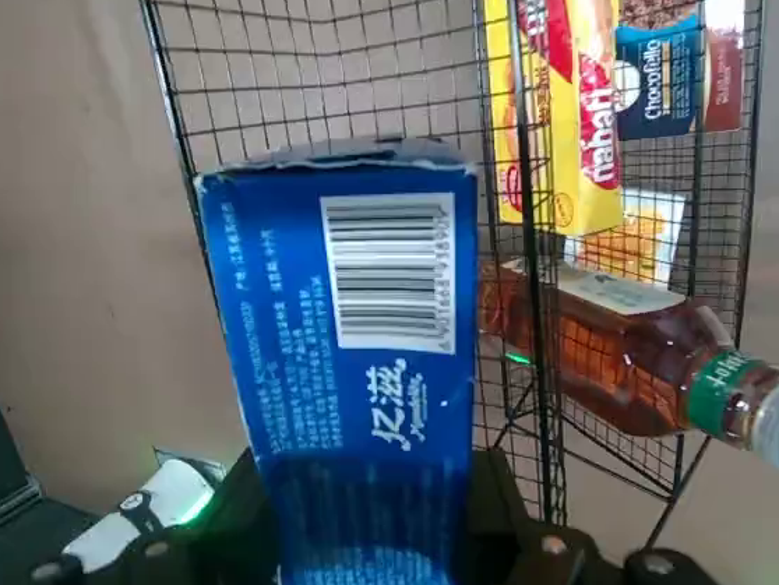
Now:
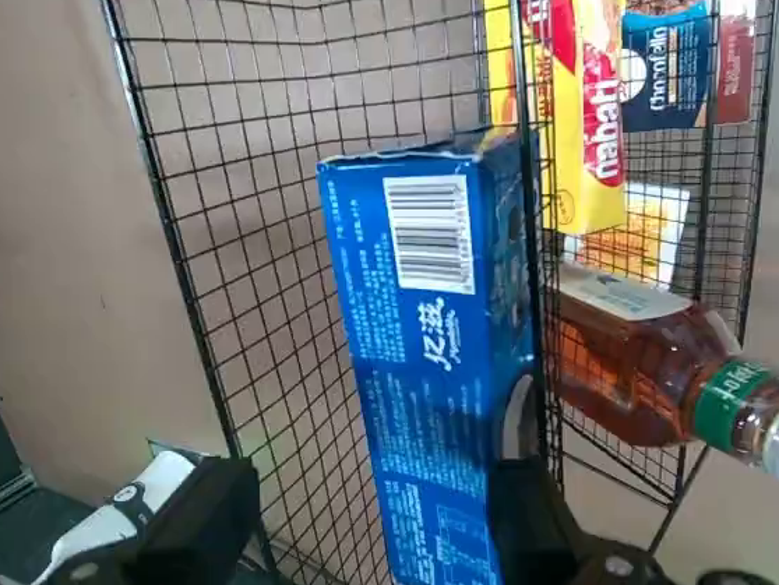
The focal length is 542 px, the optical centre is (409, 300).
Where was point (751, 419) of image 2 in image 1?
[741, 405]
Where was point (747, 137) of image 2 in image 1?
[739, 144]
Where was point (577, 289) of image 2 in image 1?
[575, 288]
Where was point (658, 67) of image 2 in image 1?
[651, 78]
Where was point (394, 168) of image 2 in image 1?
moved
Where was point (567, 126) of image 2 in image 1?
[565, 133]
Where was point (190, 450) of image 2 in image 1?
[199, 459]
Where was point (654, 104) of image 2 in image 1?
[648, 113]
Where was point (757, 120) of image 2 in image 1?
[748, 128]
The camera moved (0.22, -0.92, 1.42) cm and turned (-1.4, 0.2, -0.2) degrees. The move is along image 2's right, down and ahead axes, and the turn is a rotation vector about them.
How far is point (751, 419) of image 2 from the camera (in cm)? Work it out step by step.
Match in image 1: (741, 405)
Lens distortion: small
With the camera's turn undone = (741, 405) rotated by (1.4, -0.2, 0.2) degrees = (737, 392)
Parallax in y = 392 − 419 = -27 px
Pixels from centre = 392 − 300 = 92 px
Depth = (focal length × move down − pixels from centre × move ahead) / parallax = (542 × (-0.92) − 92 × 1.42) / (-27) = (-498.64 − 130.64) / (-27) = -629.28 / (-27) = 23.3 cm
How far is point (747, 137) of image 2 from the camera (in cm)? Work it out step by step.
Match in image 1: (739, 144)
Lens distortion: small
With the camera's turn undone = (739, 144) rotated by (1.4, -0.2, 0.2) degrees = (739, 131)
Parallax in x = 739 − 747 = -8 px, too small to triangulate
Estimated depth ≈ 45.2 cm
